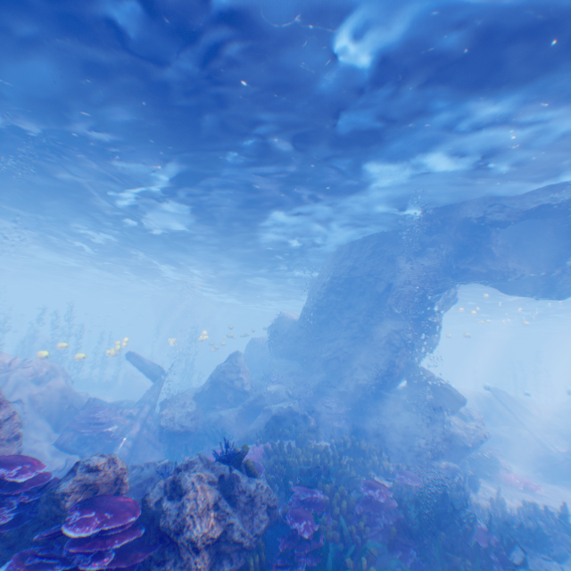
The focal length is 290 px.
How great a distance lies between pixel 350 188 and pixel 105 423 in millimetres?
14959

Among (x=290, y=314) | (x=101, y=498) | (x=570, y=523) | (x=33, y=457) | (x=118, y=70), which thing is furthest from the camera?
(x=290, y=314)

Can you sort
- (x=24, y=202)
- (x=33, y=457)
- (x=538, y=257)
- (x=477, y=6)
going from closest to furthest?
1. (x=33, y=457)
2. (x=477, y=6)
3. (x=538, y=257)
4. (x=24, y=202)

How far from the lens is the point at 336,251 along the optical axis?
19812 mm

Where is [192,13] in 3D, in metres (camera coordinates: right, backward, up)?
(-2.08, -6.37, 6.06)

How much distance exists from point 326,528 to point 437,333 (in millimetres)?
15579

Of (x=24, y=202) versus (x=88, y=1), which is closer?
(x=88, y=1)

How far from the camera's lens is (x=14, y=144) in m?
11.6

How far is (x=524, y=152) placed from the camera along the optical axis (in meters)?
9.56

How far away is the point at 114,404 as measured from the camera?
45.9 feet

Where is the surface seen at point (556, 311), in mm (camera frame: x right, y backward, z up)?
(32840, -34625, -3192)

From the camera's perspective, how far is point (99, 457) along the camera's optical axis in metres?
4.92

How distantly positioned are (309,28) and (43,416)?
16511mm

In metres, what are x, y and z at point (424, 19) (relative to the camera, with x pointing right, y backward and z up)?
(2.96, -6.08, 5.67)

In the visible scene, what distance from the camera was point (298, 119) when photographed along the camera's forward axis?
9062 millimetres

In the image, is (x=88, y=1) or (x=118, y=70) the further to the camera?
(x=118, y=70)

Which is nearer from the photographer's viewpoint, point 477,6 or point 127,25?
point 477,6

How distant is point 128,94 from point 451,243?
14717mm

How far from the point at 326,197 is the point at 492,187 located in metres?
6.75

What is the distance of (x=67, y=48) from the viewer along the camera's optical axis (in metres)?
7.42

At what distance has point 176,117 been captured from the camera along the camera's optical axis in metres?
9.40

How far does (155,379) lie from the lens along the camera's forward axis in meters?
18.3

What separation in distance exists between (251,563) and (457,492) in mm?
10016
